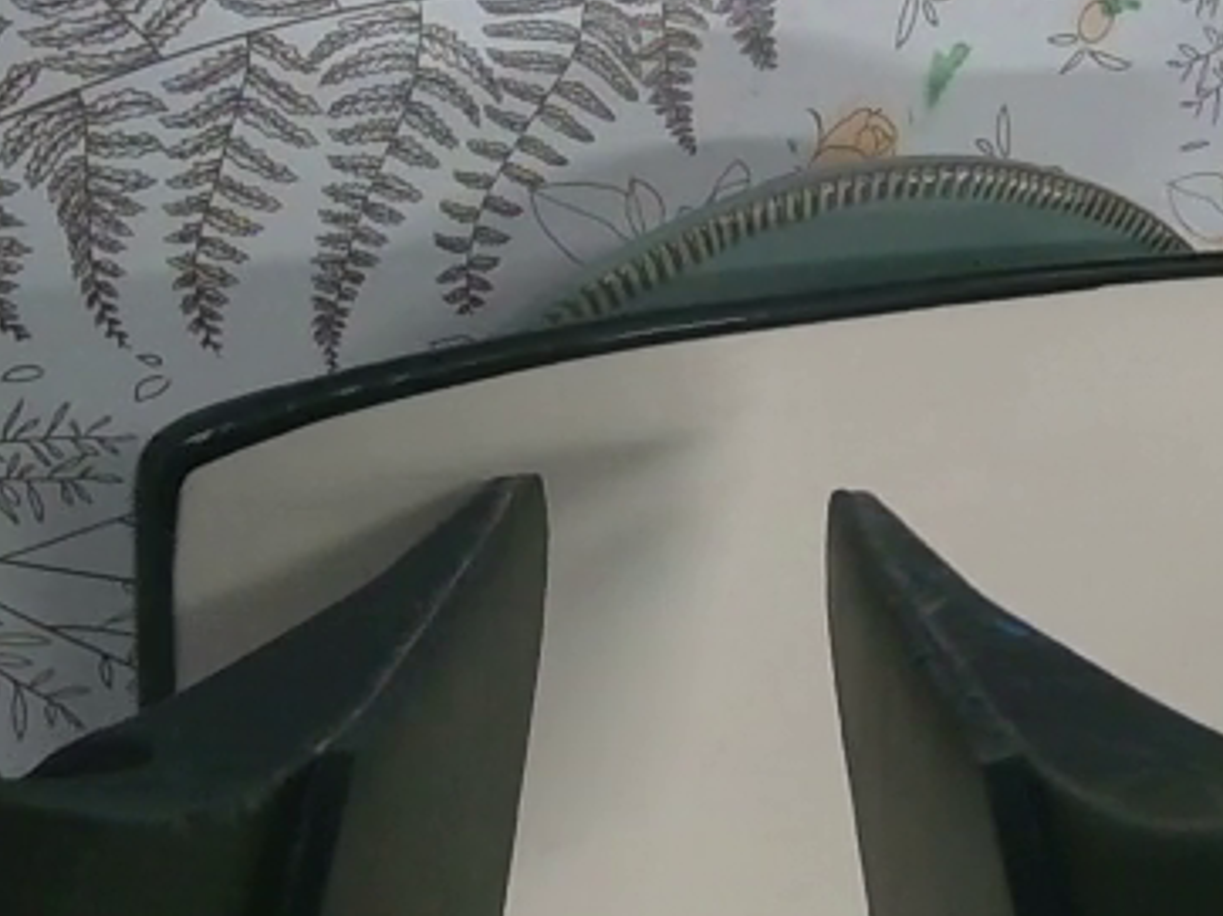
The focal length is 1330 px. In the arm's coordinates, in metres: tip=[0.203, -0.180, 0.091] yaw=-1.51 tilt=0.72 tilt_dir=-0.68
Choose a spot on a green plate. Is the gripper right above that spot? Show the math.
Green plate: pixel (873, 224)
Going straight down, the gripper lands at: (596, 448)
Gap right in the image ≈ 0.046 m
Gap up in the image ≈ 0.021 m
Image right, in the arm's axes = (cos(yaw), sin(yaw)) = (cos(-1.51), sin(-1.51)) = (0.061, -0.998)
Image up, in the arm's axes = (-sin(yaw), cos(yaw)) = (0.998, 0.061)
Move = gap right · image right + gap up · image up = 0.046 · (0.061, -0.998) + 0.021 · (0.998, 0.061) = (0.024, -0.045) m
Target = tip + move = (0.203, -0.180) + (0.024, -0.045) = (0.227, -0.225) m
Distance to move = √(0.024² + (-0.045)²) = 0.051 m
Lined up (within 0.02 m)? 0.051 ≥ 0.02, so no
